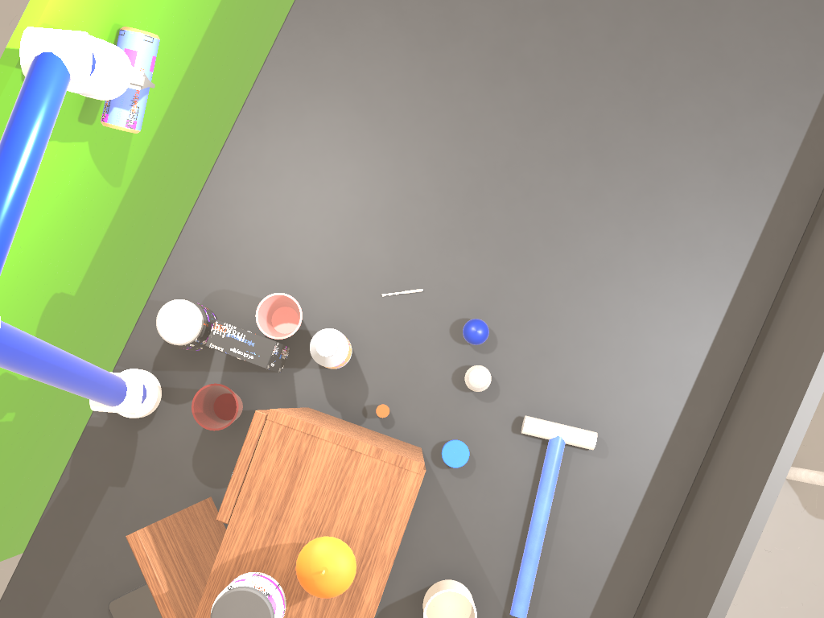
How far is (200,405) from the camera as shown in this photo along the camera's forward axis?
162.3 cm

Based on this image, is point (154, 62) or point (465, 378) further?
point (465, 378)

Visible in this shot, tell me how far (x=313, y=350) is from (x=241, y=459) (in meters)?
0.373

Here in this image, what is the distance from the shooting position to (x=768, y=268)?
5.619 feet

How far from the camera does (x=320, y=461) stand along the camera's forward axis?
1.234 meters

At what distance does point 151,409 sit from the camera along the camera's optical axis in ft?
5.474

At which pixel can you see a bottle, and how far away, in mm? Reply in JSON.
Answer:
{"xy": [331, 348], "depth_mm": 1556}

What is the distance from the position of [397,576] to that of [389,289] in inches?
16.97

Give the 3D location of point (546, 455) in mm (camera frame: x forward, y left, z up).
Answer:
(1670, -201, -219)

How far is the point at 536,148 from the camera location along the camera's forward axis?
5.670 ft

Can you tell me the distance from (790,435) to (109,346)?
1.295 metres

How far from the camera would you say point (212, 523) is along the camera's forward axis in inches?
63.12

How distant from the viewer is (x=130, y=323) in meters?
2.226

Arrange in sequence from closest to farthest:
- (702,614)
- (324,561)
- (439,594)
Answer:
(324,561)
(702,614)
(439,594)

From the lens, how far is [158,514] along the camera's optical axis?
168.2 cm

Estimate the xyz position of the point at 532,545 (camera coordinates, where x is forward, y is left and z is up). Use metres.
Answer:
(1.653, -0.177, -0.349)

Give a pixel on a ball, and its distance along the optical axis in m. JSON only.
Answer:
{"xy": [478, 378], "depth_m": 1.659}

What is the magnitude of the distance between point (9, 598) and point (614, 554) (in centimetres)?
90.5

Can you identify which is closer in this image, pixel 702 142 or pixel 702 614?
pixel 702 614
